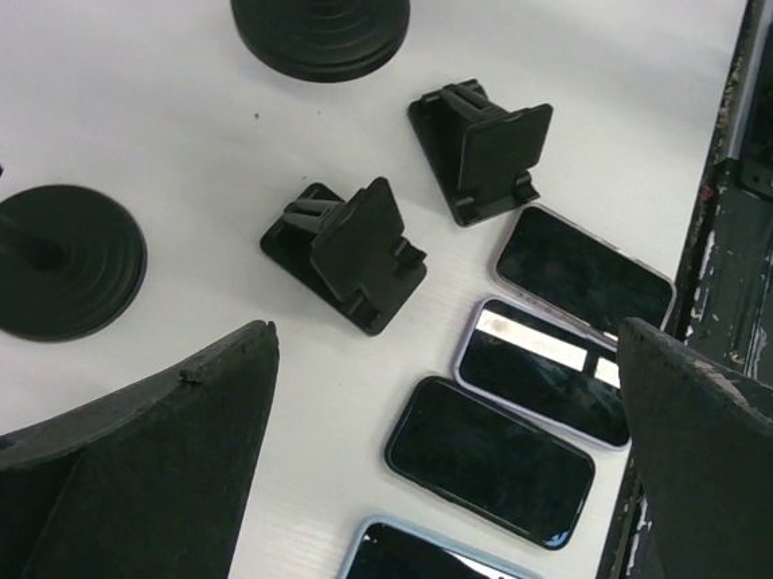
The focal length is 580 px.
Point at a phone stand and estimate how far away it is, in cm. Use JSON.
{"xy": [335, 239], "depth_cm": 33.9}
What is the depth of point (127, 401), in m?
0.093
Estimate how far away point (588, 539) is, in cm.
43.4
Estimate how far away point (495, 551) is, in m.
0.418
